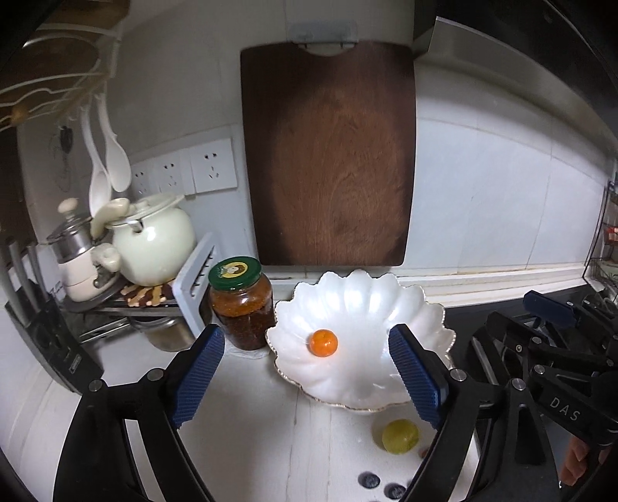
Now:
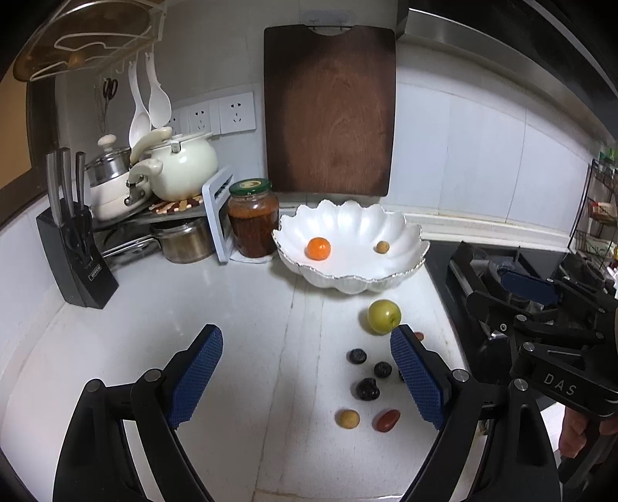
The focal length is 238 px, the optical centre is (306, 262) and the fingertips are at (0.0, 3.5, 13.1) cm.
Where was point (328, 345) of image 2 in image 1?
[338, 468]
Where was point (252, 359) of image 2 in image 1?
[257, 484]
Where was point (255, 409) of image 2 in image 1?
out of view
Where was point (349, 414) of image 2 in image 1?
out of view
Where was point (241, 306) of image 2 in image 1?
[237, 419]
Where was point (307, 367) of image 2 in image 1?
[316, 495]
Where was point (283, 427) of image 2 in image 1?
out of view
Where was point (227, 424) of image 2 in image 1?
out of view
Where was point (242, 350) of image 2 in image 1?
[246, 474]
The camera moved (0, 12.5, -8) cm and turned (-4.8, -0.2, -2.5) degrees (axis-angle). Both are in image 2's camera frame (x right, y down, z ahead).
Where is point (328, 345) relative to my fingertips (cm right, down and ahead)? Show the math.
In image 1: (338, 468)
Lens distortion: too large to triangulate
Estimated depth ≈ 30.8 cm
Right of the camera ≈ 3.1 cm
Down from the camera ≈ 11.2 cm
Offset = (right, down, depth) - fingertips = (3.1, 11.2, 30.8) - (0.0, 3.5, 13.1) = (3.1, 7.7, 17.7) cm
If I closed now, would that point be between the fingertips? no
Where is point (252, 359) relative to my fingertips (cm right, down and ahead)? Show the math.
In image 1: (257, 484)
Lens distortion: too large to triangulate
Estimated depth ≈ 29.1 cm
Right of the camera ≈ -7.2 cm
Down from the camera ≈ 12.8 cm
Offset = (right, down, depth) - fingertips = (-7.2, 12.8, 29.1) - (0.0, 3.5, 13.1) = (-7.2, 9.3, 16.0) cm
If I closed now, would that point be between the fingertips? no
